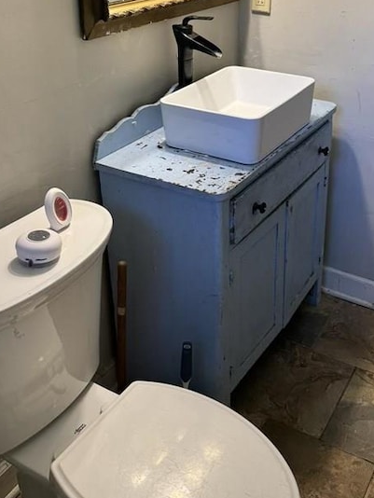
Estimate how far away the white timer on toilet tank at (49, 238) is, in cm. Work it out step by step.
Opposite edges: (67, 195), (23, 265)
Physical size ≈ 15.6 cm
Size in pixels = √((67 − 23)² + (265 − 195)²) = 83 px
Focal length ≈ 610 px
Distance from the camera = focal length × physical size ÷ size in pixels = 610 × 15.6 ÷ 83 = 114.7 cm
